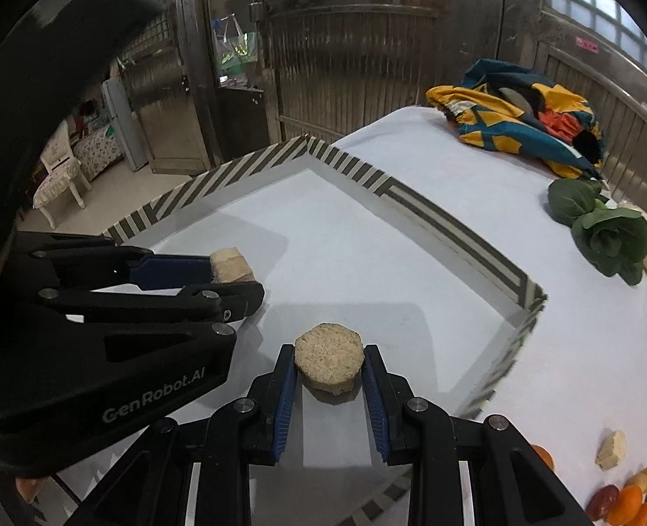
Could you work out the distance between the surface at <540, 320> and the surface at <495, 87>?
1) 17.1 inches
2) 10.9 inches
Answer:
1
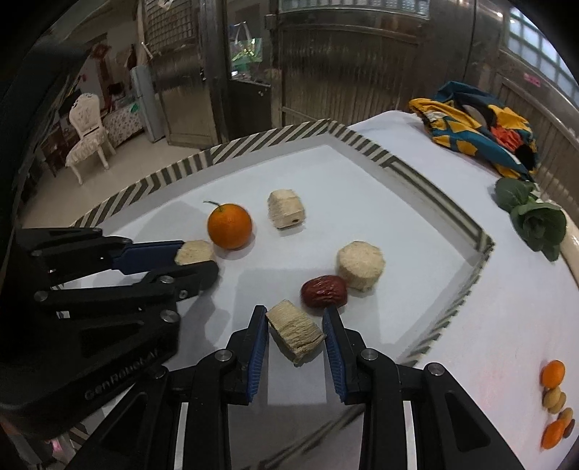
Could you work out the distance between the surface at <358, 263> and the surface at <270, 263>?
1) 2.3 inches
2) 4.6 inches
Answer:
1
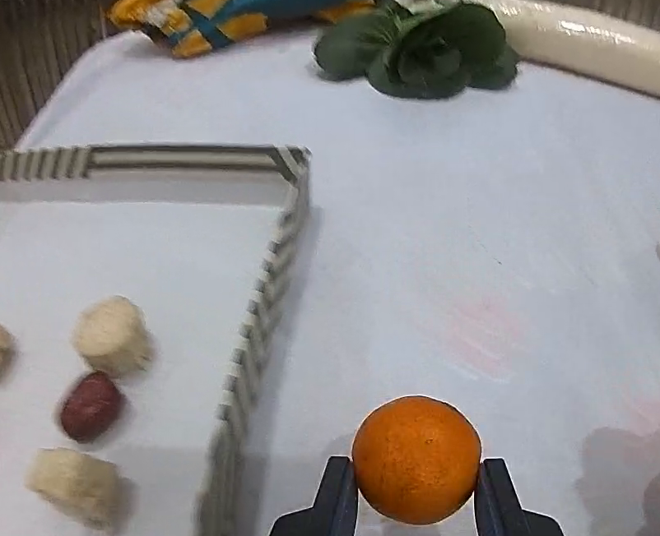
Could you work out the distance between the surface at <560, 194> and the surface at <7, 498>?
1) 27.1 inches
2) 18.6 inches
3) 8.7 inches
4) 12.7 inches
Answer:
4
